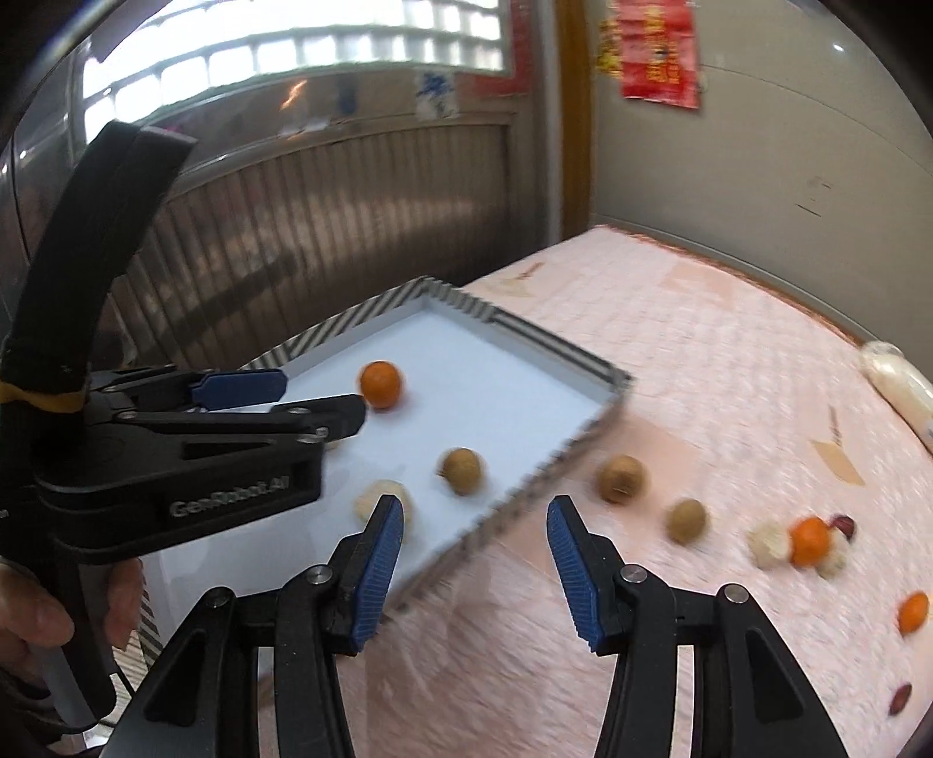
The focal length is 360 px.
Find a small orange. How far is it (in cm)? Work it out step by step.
Position in the image: (380, 380)
Opposite edges: (380, 361), (380, 409)
Size in pixels = 409 − 361 = 48 px
Physical size ≈ 3.3 cm
Depth = focal length × physical size ÷ size in pixels = 360 × 3.3 ÷ 48 = 24.8 cm
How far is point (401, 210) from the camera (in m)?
0.435
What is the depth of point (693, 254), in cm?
47.5
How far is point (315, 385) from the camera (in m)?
0.282
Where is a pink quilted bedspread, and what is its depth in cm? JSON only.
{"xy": [484, 669], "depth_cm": 13.4}
